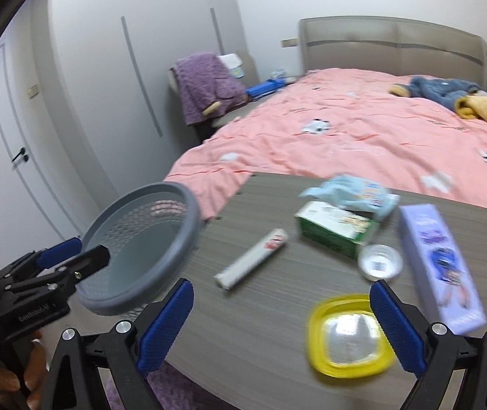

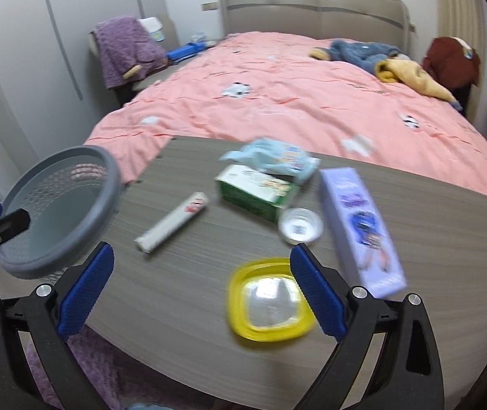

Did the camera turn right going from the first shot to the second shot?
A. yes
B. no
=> A
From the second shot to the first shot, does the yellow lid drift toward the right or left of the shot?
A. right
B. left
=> A
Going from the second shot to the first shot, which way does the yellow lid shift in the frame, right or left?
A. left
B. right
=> B
